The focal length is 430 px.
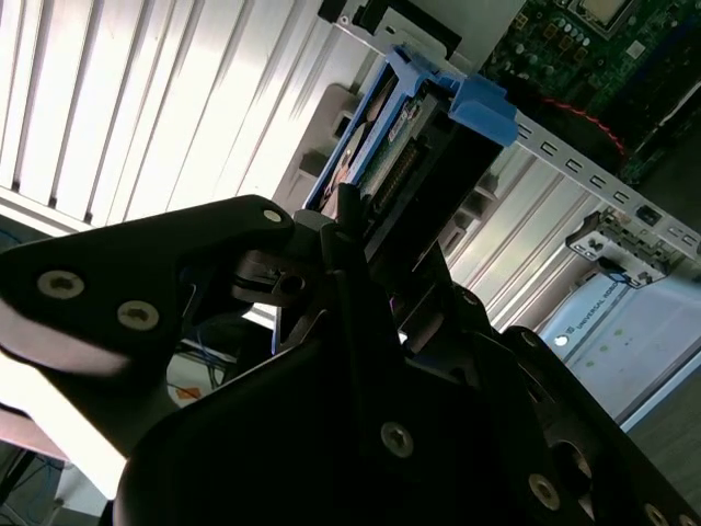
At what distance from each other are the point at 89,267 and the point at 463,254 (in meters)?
0.476

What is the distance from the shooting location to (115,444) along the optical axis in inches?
2.43

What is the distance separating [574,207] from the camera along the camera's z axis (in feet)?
1.585

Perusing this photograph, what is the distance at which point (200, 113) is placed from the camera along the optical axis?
0.436 metres

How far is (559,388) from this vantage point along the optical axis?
0.107 m

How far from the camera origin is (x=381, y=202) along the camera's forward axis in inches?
5.20

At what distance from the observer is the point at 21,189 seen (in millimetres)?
477

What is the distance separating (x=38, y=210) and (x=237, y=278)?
50.7 cm

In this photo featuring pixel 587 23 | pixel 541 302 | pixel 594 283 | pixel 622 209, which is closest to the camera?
pixel 622 209

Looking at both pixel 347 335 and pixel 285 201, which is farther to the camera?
pixel 285 201

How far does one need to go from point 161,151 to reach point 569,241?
16.03 inches

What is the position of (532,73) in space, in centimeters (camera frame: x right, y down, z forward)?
(16.9, -17.3, 39.8)

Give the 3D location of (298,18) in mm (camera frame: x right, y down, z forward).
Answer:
(-47, -221, 392)

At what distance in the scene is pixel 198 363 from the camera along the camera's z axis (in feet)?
4.994

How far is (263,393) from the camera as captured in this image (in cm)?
7.1

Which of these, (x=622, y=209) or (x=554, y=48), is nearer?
(x=622, y=209)

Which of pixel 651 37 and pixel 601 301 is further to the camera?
pixel 601 301

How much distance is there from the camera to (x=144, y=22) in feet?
1.296

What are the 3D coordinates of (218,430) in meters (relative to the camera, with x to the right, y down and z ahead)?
(-0.019, 0.024, 0.062)

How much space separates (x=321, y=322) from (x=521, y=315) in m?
0.517

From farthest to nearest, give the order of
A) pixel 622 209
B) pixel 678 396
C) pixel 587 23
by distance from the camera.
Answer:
pixel 678 396
pixel 587 23
pixel 622 209

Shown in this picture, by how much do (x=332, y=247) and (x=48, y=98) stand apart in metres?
0.464

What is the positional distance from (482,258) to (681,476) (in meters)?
2.443
